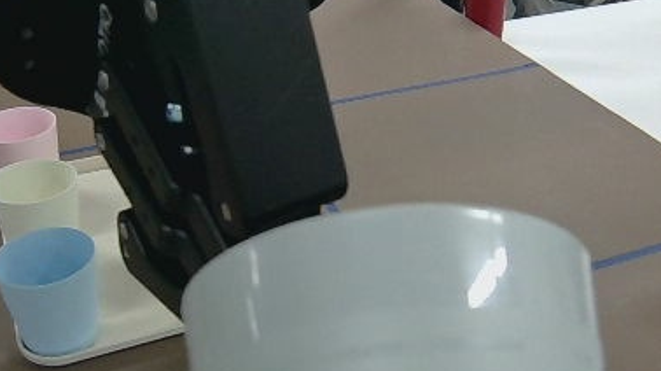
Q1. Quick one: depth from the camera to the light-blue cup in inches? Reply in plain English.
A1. It's roughly 25.6in from the lens.

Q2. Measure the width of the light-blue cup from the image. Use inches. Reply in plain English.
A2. 2.7in wide.

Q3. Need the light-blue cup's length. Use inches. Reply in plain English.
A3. Roughly 3.9in at its longest.

